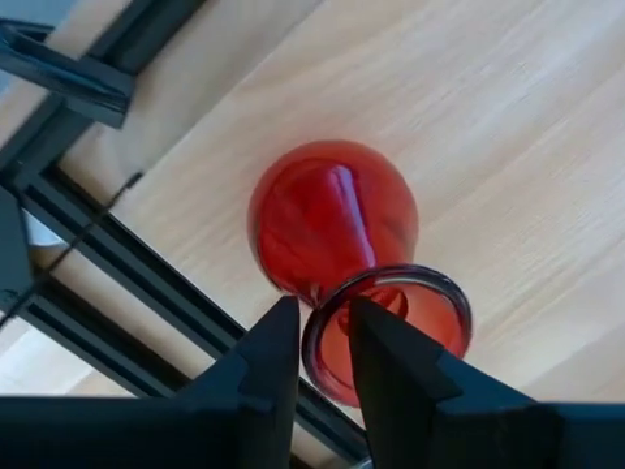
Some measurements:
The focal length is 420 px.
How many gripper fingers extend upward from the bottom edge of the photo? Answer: Two gripper fingers extend upward from the bottom edge.
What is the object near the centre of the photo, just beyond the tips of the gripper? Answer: A red, glossy, vase-like vessel
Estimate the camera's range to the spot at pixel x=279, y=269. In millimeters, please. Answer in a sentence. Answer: The z-distance from the camera to the spot at pixel x=279, y=269 is 141 millimetres.
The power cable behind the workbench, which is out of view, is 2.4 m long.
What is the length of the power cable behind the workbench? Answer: The power cable behind the workbench is 2.4 m long.
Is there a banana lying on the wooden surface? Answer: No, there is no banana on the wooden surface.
